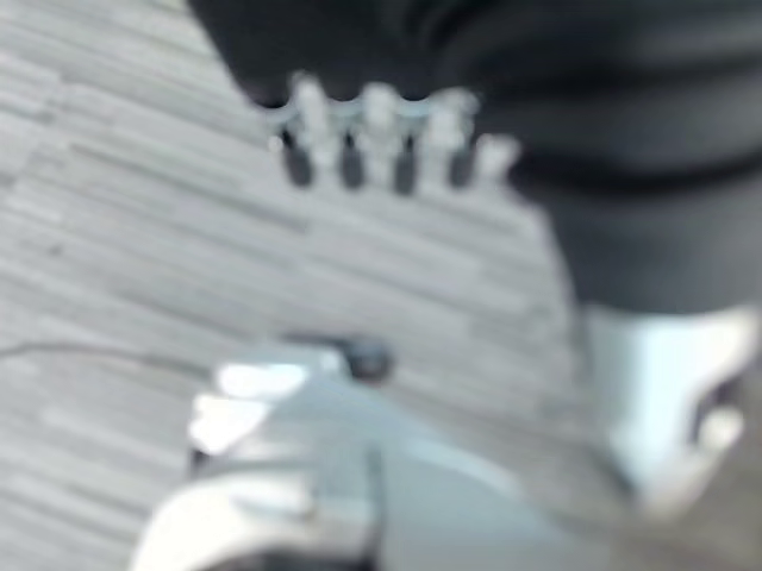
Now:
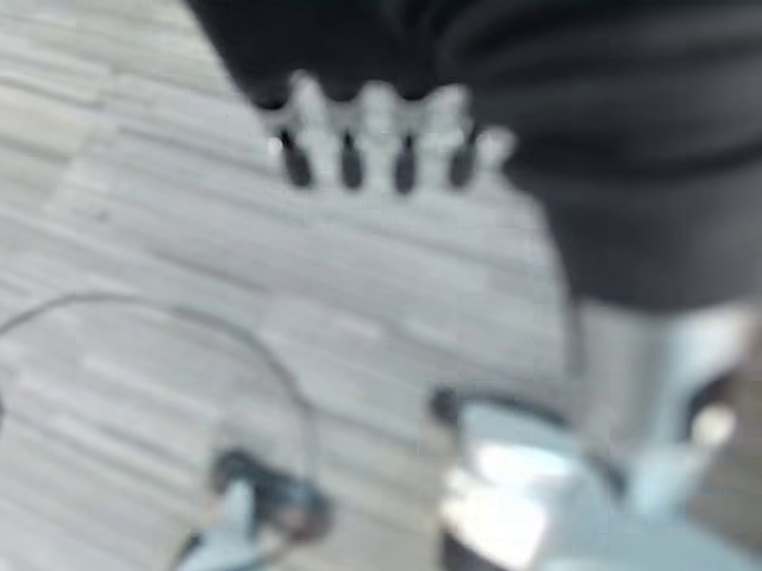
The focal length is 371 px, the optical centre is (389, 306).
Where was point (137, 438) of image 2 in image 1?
[110, 496]
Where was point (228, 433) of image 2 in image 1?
hidden
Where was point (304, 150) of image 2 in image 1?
on the gripper
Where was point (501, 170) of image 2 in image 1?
on the gripper
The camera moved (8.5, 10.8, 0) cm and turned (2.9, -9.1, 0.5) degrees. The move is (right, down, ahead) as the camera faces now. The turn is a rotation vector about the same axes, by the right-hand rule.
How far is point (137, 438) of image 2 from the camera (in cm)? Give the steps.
Match in image 1: (110, 496)
Lens distortion: small
Without the rotation = (110, 496) rotated by (-2.9, 9.1, -0.5) degrees = (189, 502)
Shift in y = 502 - 438 = 64 px
Pixels from centre = 502 - 306 = 196 px
Depth = (focal length · move down - pixels from centre · move ahead) / shift = (371 · 10.8 - 196 · 0) / 64 = (4006.8 - 0) / 64 = 4006.8 / 64 = 62.6 cm
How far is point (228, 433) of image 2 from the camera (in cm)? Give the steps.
Match in image 1: hidden, so can't triangulate
Depth ≈ 60.9 cm
